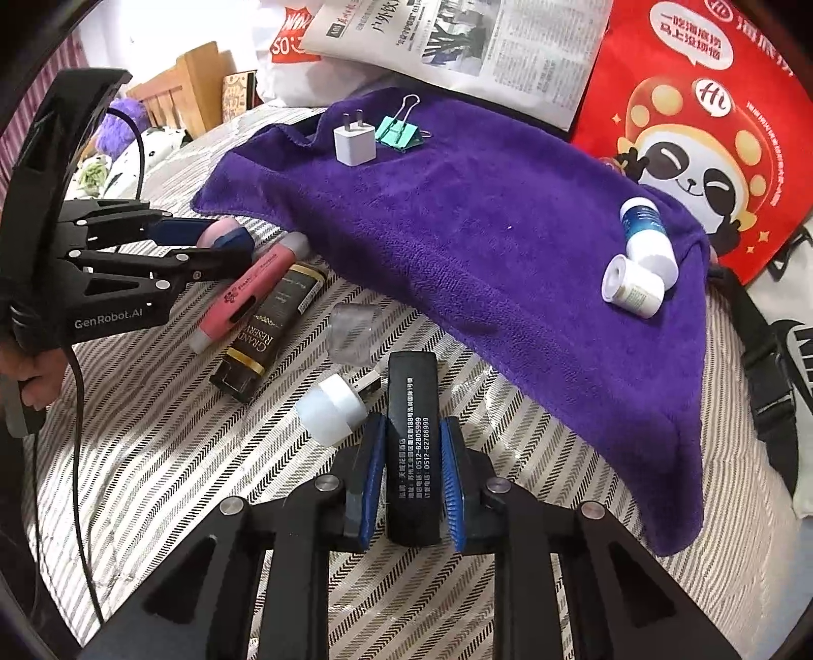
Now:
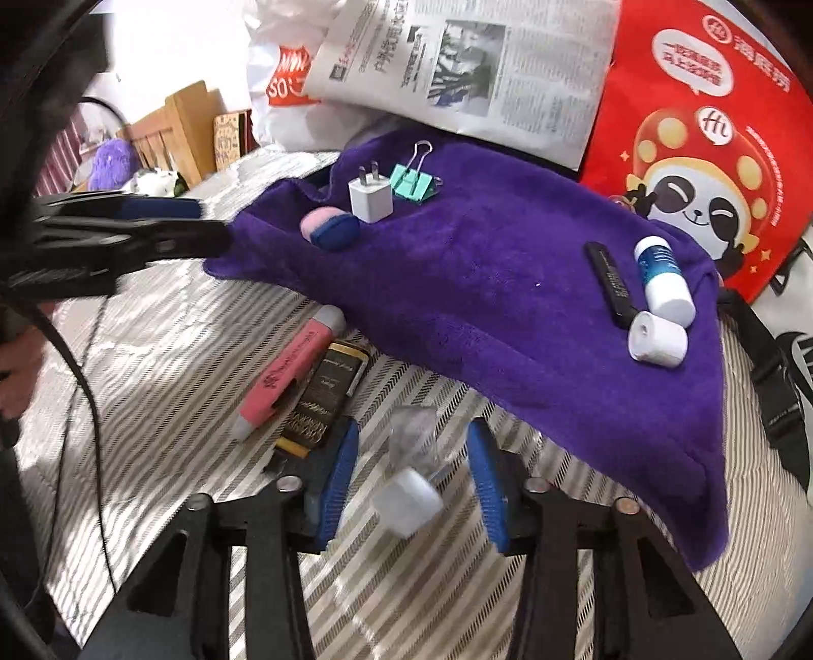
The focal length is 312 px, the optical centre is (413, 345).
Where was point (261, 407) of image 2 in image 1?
[220, 321]
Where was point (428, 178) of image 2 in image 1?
[413, 128]
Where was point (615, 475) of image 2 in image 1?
[573, 426]
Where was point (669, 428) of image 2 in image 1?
[643, 386]
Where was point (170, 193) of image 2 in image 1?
[176, 149]
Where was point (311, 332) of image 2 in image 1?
[274, 254]
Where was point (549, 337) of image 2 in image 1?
[514, 275]
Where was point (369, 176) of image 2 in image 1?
[353, 124]
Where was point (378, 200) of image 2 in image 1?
[360, 144]
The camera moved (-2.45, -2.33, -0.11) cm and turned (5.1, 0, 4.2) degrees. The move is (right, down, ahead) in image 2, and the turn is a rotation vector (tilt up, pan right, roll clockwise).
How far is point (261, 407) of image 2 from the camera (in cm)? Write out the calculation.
Match in image 1: (220, 321)
Lens distortion: too large to triangulate
Depth: about 13.6 cm
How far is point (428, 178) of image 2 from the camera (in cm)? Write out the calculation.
Match in image 1: (413, 128)
Lens distortion: too large to triangulate
Depth: about 23.0 cm
